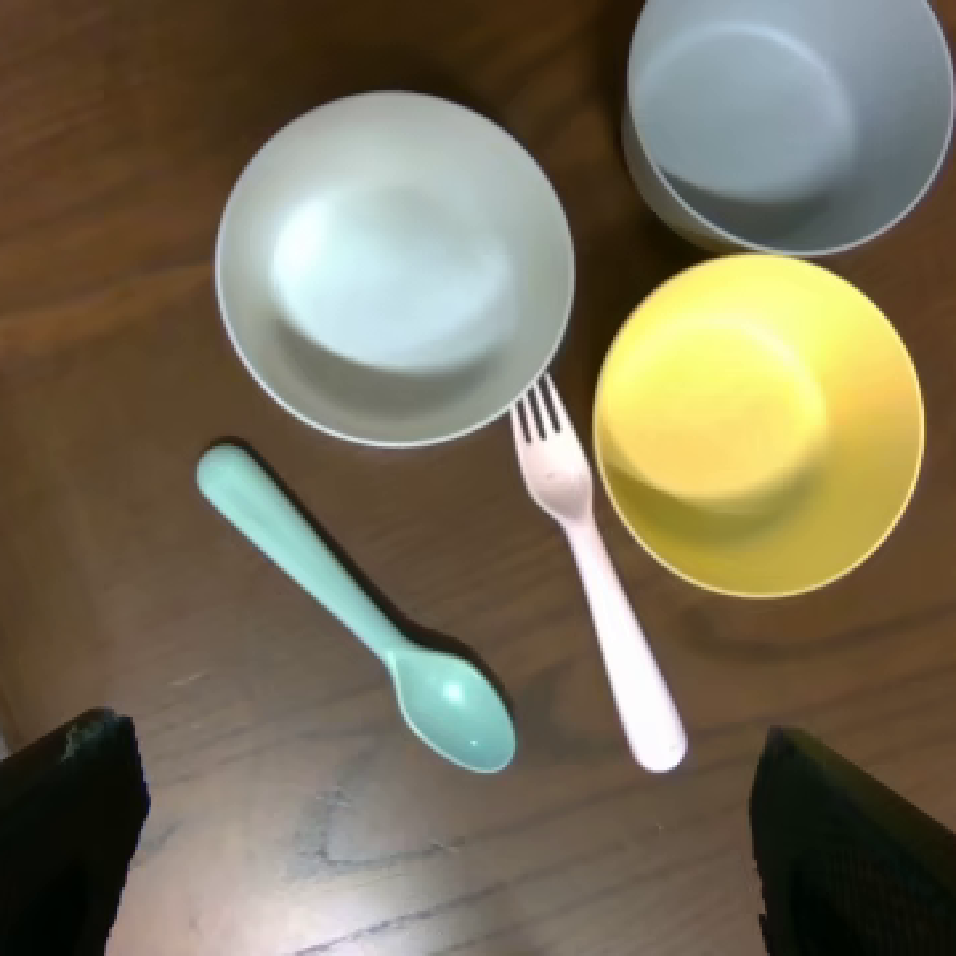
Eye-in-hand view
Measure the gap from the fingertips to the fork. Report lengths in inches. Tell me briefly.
The Euclidean distance from the gripper fingertips to the fork is 9.6in.
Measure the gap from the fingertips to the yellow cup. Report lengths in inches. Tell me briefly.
The Euclidean distance from the gripper fingertips to the yellow cup is 11.0in.
